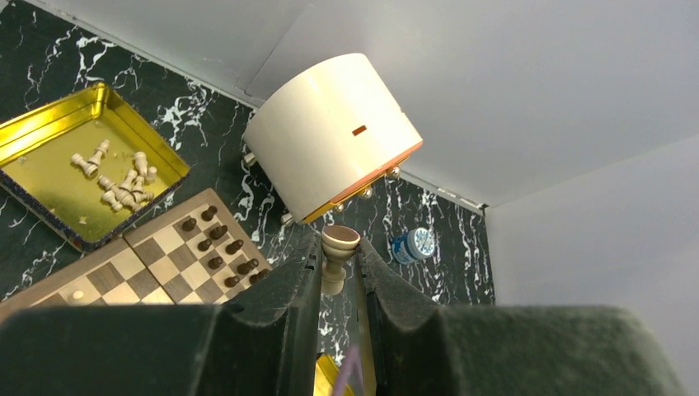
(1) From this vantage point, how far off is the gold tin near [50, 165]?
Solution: Close to 45.7cm.
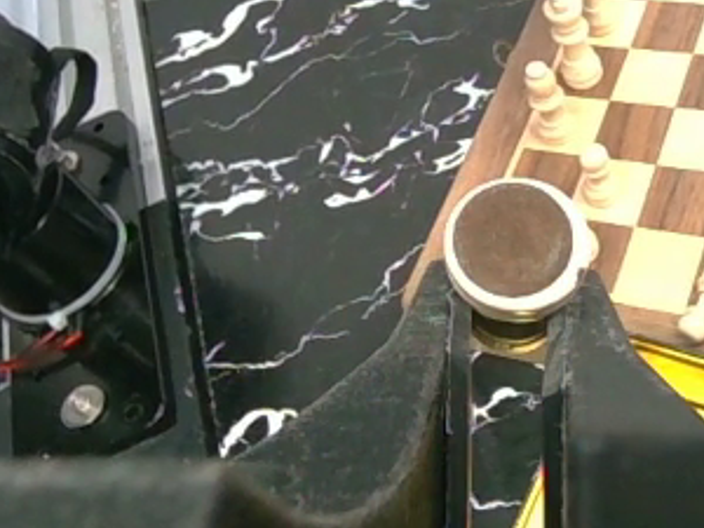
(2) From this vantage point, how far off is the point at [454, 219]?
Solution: Close to 12.2cm.
